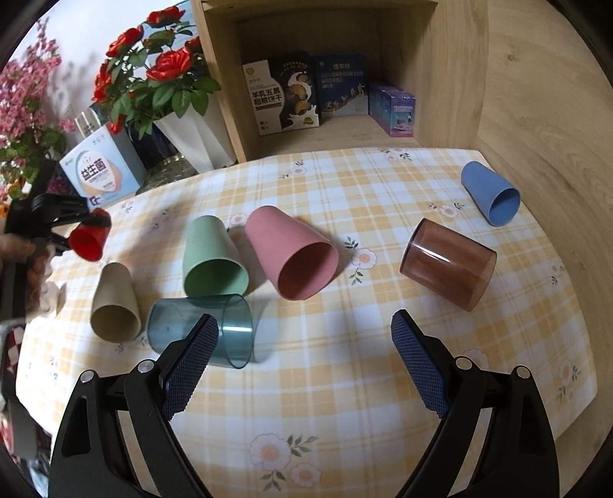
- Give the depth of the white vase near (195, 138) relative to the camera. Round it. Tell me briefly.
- Looking through the camera, the white vase near (195, 138) is about 0.41 metres away.
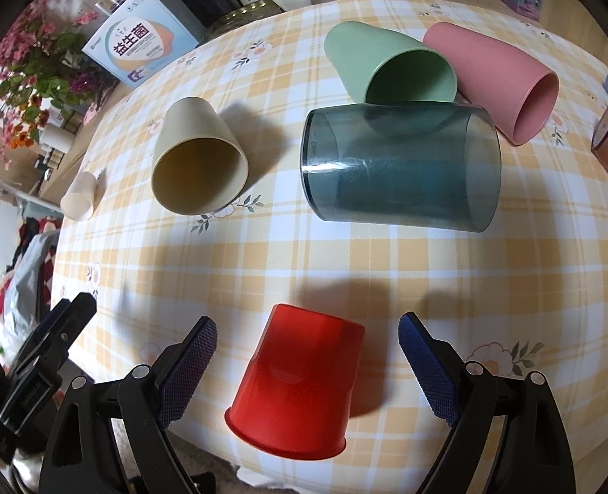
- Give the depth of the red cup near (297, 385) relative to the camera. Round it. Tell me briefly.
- Looking through the camera, the red cup near (297, 385) is about 0.09 metres away.
